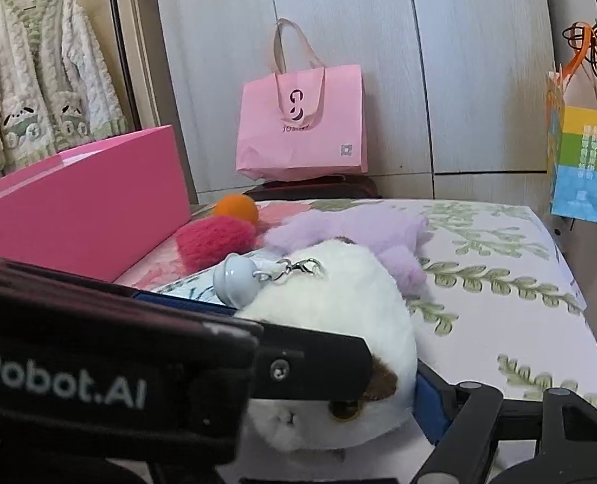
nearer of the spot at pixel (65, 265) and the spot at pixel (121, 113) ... spot at pixel (65, 265)
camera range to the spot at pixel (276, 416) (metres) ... 0.117
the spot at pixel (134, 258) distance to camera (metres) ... 0.356
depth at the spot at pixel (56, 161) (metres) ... 0.468
